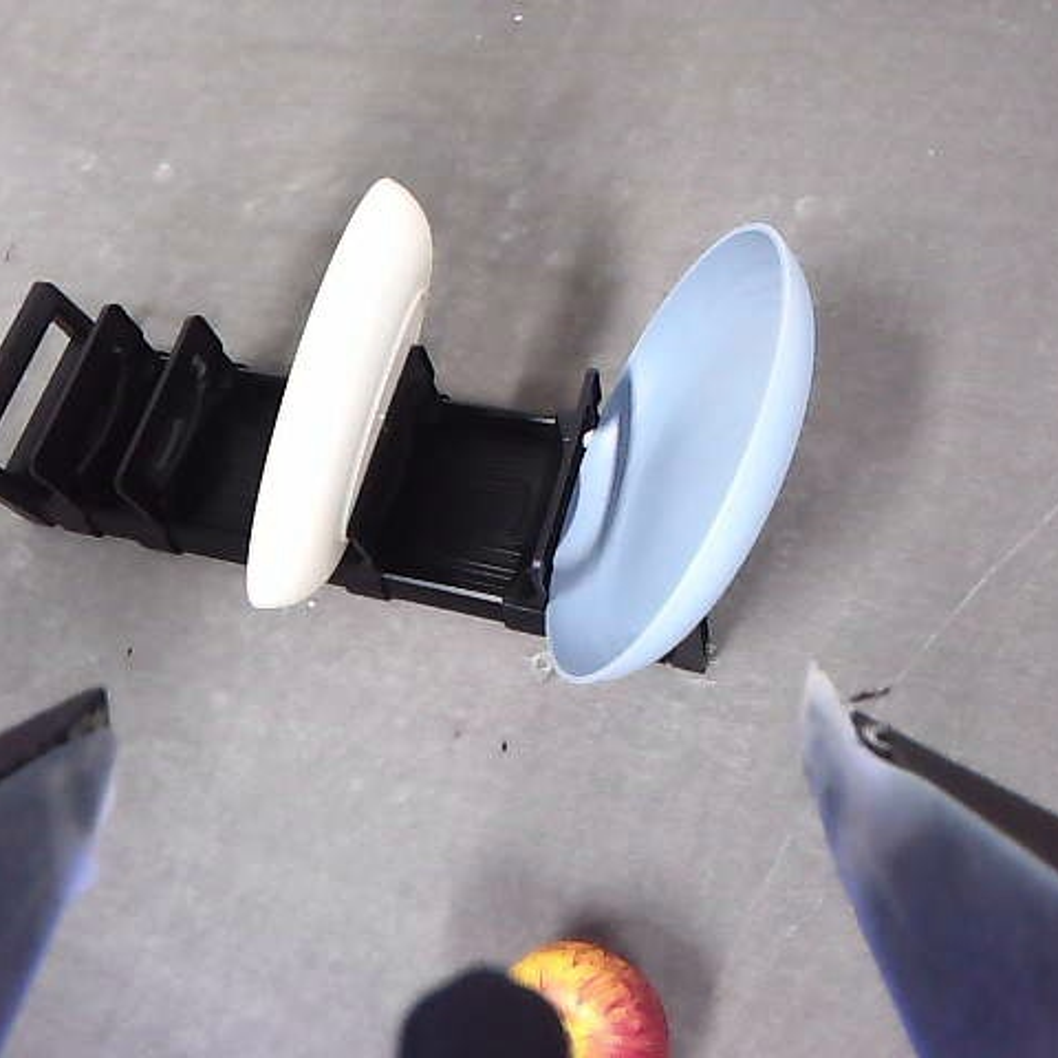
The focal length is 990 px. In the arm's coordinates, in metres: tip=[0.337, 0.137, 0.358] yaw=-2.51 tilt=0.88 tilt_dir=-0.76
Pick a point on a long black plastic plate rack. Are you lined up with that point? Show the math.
Long black plastic plate rack: pixel (463, 499)
Where the gripper would land if it went straight down: (625, 952)
Gap right in the picture ≈ -0.068 m
Gap up in the picture ≈ 0.220 m
Picture right, in the arm's axes = (cos(yaw), sin(yaw)) = (cos(-2.51), sin(-2.51)) = (-0.807, -0.590)
Picture up, in the arm's axes = (-sin(yaw), cos(yaw)) = (0.590, -0.807)
Move = gap right × picture right + gap up × picture up = -0.068 × (-0.807, -0.590) + 0.220 × (0.590, -0.807) = (0.185, -0.137) m
Goal = tip + move = (0.337, 0.137) + (0.185, -0.137) = (0.522, 0.000) m
Length of the move = √(0.185² + (-0.137)²) = 0.230 m
Lined up (within 0.02 m)? 0.230 ≥ 0.02, so no
